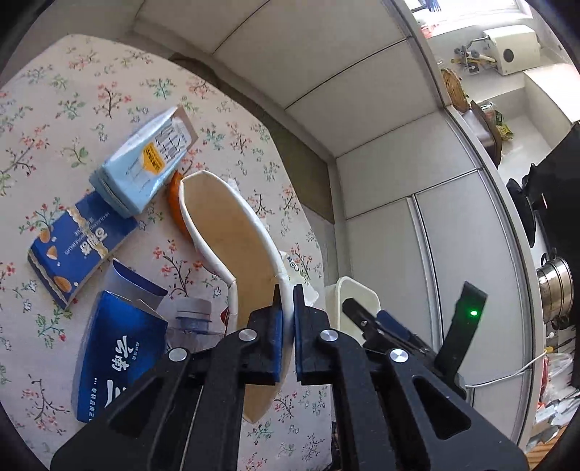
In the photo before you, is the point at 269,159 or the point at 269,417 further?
the point at 269,159

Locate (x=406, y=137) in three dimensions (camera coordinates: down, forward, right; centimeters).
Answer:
(-45.8, 85.4, 53.8)

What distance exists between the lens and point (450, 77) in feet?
2.138

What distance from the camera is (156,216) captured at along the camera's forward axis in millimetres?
194

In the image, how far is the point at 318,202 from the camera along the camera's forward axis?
3.284 ft

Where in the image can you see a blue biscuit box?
(80,250)

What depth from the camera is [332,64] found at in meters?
0.648

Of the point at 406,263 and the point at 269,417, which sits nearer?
the point at 269,417

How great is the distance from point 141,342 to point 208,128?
266mm

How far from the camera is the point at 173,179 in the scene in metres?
0.197

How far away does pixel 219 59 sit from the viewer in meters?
0.618

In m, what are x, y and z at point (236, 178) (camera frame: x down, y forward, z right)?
(-0.079, 0.292, -0.072)

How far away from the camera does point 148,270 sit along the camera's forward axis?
174mm

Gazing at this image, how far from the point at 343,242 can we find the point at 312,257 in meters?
0.613

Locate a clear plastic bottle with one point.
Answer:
(192, 319)

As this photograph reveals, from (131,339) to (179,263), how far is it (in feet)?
0.324

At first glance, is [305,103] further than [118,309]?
Yes

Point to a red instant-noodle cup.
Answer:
(236, 261)

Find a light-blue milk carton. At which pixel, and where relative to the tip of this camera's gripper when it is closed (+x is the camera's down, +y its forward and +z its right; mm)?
[145,167], offset (-91, 17, -117)

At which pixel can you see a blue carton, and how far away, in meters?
(116, 355), 0.099 meters

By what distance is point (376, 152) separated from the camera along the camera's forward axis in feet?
3.132

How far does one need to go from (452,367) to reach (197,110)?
405 millimetres
